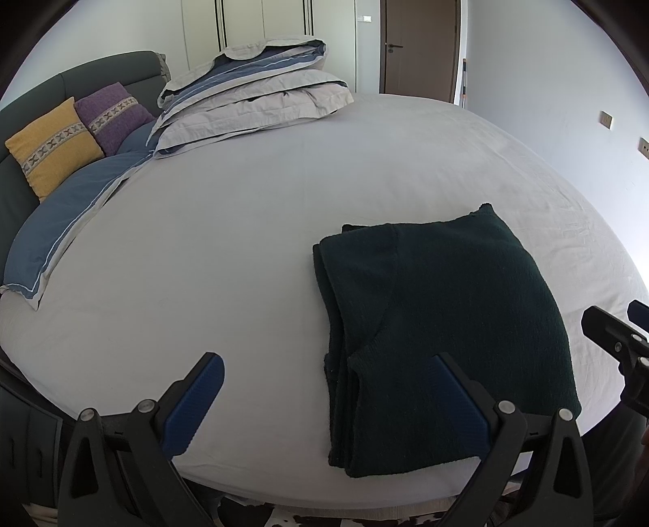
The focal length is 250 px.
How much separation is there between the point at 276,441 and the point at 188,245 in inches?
11.10

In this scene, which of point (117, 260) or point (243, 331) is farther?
point (117, 260)

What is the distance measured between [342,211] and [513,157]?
0.625 meters

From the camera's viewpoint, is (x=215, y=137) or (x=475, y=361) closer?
(x=475, y=361)

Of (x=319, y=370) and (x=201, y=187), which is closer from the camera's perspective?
(x=319, y=370)

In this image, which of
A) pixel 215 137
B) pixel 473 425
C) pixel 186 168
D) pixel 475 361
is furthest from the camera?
pixel 215 137

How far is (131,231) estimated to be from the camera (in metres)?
0.362

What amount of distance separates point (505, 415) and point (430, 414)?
0.092m

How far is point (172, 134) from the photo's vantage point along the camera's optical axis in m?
0.592

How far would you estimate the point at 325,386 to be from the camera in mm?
191

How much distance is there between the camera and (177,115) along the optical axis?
596 mm

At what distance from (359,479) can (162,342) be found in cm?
22.8

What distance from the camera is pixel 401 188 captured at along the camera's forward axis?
38.7cm

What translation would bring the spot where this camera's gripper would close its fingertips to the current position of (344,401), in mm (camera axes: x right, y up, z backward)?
(14, -52, -30)

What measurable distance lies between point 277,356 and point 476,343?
0.168 m

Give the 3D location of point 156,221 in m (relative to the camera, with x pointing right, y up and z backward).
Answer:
(-0.309, 0.106, -0.372)

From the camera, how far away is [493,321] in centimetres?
16.7

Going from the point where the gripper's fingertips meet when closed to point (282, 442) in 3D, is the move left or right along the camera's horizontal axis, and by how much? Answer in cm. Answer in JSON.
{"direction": "left", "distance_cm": 3.2}

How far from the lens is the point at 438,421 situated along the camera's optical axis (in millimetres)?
131

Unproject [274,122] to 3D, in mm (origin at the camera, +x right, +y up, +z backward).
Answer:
(-154, 474, -635)

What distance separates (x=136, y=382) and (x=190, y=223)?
0.850 feet

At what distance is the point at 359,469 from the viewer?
0.120 metres

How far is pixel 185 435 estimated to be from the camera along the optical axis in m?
0.061

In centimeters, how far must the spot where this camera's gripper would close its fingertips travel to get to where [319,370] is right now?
8.3

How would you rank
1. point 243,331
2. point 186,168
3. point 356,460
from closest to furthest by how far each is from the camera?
point 356,460
point 243,331
point 186,168

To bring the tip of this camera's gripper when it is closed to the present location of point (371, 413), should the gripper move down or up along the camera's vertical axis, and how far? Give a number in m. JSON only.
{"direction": "down", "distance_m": 0.050}

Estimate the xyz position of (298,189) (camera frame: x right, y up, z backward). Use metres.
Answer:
(-0.044, 0.149, -0.392)
